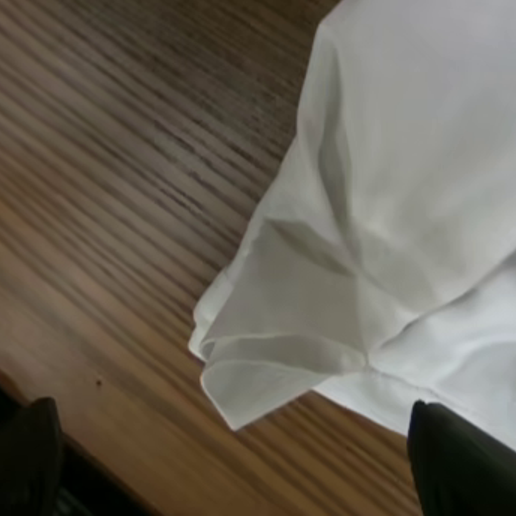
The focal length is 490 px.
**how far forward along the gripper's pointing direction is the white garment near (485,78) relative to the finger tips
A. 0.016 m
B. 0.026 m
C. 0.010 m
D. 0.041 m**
D

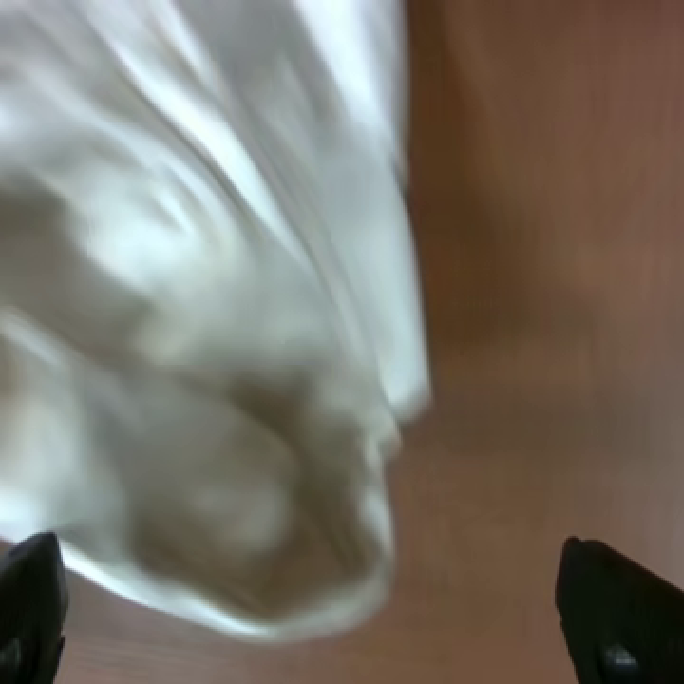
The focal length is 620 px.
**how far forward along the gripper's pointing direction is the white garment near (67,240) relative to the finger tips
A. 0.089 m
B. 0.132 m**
B

